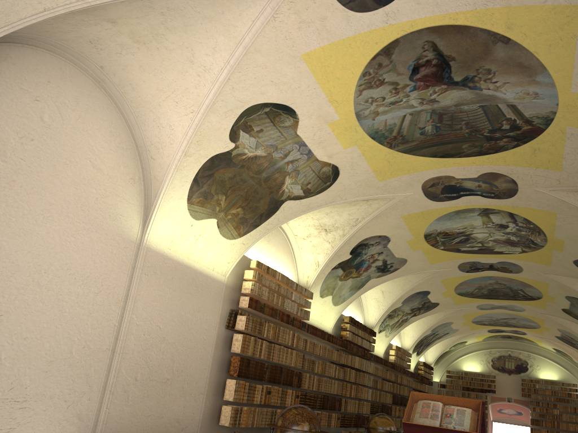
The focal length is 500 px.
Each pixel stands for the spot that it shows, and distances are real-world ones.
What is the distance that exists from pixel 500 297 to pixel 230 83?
20.4m

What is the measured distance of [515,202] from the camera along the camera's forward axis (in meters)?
13.8

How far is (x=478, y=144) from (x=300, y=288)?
22.4 feet

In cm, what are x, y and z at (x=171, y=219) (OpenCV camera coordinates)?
(-245, -14, 1048)

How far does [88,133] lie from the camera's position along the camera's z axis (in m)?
8.90

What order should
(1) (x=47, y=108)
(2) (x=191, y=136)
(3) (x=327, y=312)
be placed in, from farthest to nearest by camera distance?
(3) (x=327, y=312) > (2) (x=191, y=136) > (1) (x=47, y=108)

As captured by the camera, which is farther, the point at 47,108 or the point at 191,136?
the point at 191,136

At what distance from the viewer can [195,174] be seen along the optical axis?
10.3 metres

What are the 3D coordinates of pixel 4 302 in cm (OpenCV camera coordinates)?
(-422, 113, 742)

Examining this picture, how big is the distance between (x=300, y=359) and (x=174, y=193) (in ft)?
24.7

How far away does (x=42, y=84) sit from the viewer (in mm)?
8068

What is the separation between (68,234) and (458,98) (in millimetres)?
7649

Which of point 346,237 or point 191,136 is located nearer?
point 191,136

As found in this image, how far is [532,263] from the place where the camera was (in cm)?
1843

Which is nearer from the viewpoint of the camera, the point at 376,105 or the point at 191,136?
the point at 191,136

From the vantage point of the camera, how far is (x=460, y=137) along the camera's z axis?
11.1 meters

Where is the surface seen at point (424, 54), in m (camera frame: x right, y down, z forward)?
(2.36, -3.00, 8.70)

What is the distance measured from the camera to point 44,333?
26.4 feet

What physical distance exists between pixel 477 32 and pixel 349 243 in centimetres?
891

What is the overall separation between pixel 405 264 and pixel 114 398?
41.8 feet

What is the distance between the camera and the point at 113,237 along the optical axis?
30.8ft

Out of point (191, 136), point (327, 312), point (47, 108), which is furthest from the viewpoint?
point (327, 312)

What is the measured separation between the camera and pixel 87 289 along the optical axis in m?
8.83
